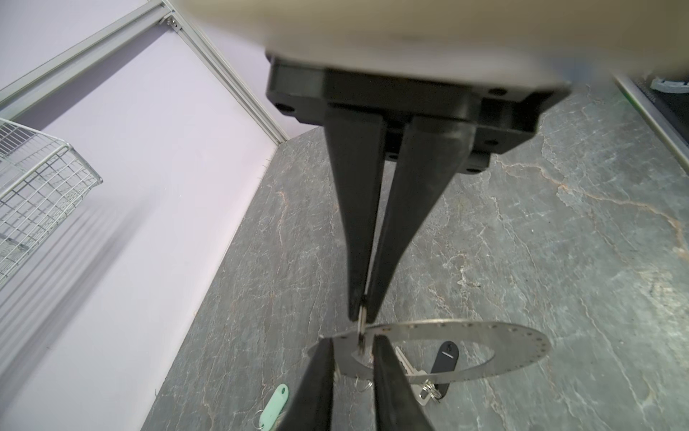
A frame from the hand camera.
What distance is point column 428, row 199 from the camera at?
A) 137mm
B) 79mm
B)
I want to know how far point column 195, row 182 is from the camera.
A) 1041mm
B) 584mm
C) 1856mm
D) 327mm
B)
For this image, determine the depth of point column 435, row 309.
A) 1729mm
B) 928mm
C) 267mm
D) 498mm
C)
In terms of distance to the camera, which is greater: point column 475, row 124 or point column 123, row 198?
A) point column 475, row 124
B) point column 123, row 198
B)
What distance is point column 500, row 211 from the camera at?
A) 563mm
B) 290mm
B)
